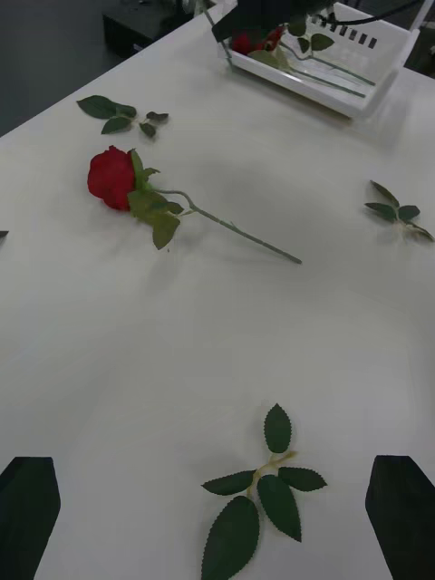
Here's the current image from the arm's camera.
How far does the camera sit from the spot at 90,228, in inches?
The spot at 90,228 sits about 18.6 in away.
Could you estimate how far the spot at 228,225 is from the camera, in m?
Maybe 0.515 m.
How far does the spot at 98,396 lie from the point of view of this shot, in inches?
About 14.1 in from the camera.
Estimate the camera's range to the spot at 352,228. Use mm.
Maybe 561 mm.
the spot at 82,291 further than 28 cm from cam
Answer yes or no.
Yes
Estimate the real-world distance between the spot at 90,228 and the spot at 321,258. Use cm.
Somewhere around 32.4 cm.
